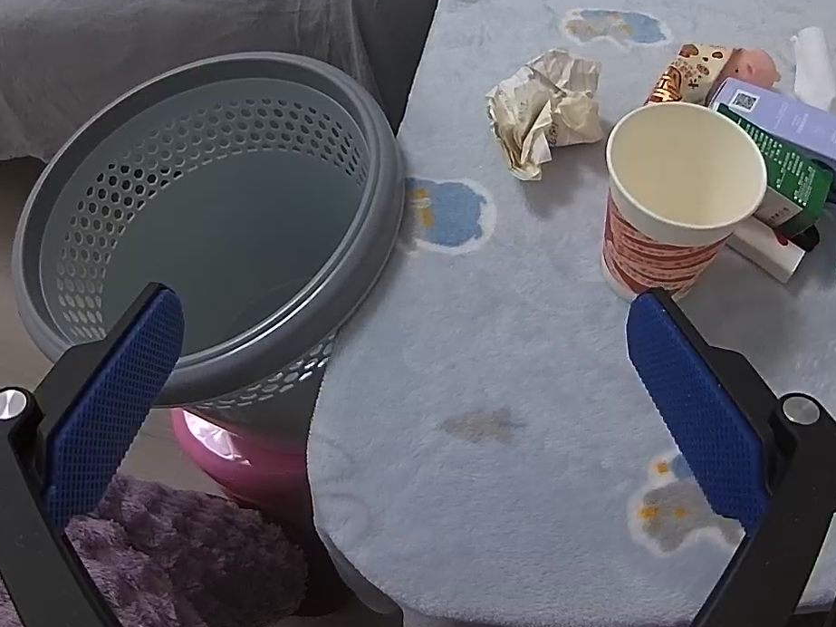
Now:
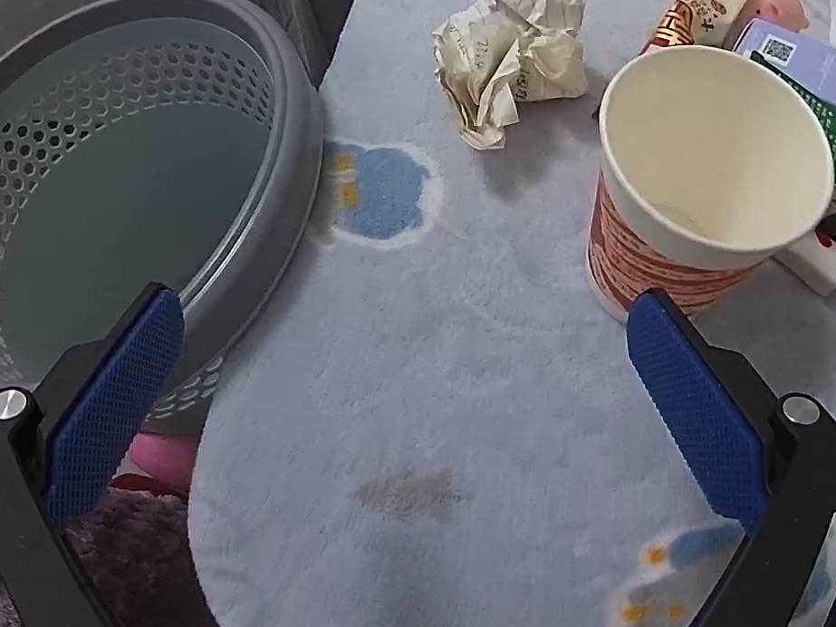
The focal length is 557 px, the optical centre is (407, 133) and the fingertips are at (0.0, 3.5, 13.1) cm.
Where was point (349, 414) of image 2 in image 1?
[434, 371]
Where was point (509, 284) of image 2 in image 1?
[547, 280]
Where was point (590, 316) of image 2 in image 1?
[606, 299]
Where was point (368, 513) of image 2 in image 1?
[451, 439]
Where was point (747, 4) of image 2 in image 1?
[727, 66]
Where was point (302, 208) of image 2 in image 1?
[394, 226]
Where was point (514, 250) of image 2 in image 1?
[550, 256]
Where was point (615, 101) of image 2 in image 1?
[617, 144]
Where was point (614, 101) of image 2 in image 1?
[616, 145]
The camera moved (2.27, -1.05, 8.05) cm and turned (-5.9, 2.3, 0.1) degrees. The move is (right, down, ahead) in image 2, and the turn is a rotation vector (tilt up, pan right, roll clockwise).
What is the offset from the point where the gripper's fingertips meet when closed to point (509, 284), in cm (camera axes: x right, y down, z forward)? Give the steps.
Same point in image 1: (547, 280)
Lens distortion: small
Corrected for the turn = (547, 280) rotated by (5.9, -2.3, -0.1) degrees = (521, 219)
Shift in y = 219 − 284 = -65 px
Pixels from centre = 219 − 133 = 86 px
Depth = (focal length × move down − pixels from centre × move ahead) ÷ shift = (557 × (-1.05) − 86 × 8.05) ÷ (-65) = (-584.85 − 692.3) ÷ (-65) = -1277.15 ÷ (-65) = 19.6 cm
Right of the camera ≈ 3.8 cm
Down from the camera ≈ 5.6 cm
Offset = (right, down, depth) − fingertips = (3.8, 5.6, 19.6) − (0.0, 3.5, 13.1) = (3.8, 2.1, 6.5) cm
If I closed now, would that point be between the fingertips? no
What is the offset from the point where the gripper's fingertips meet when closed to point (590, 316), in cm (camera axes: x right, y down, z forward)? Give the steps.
Same point in image 1: (606, 299)
Lens distortion: large, but it has little effect on this depth
Corrected for the turn = (606, 299) rotated by (5.9, -2.3, -0.1) degrees = (577, 236)
Shift in y = 236 − 316 = -80 px
Pixels from centre = 236 − 133 = 103 px
Depth = (focal length × move down − pixels from centre × move ahead) ÷ shift = (557 × (-1.05) − 103 × 8.05) ÷ (-80) = (-584.85 − 829.15) ÷ (-80) = -1414 ÷ (-80) = 17.7 cm
Right of the camera ≈ 6.3 cm
Down from the camera ≈ 6.3 cm
Offset = (right, down, depth) − fingertips = (6.3, 6.3, 17.7) − (0.0, 3.5, 13.1) = (6.3, 2.8, 4.6) cm
If I closed now, would that point be between the fingertips? no
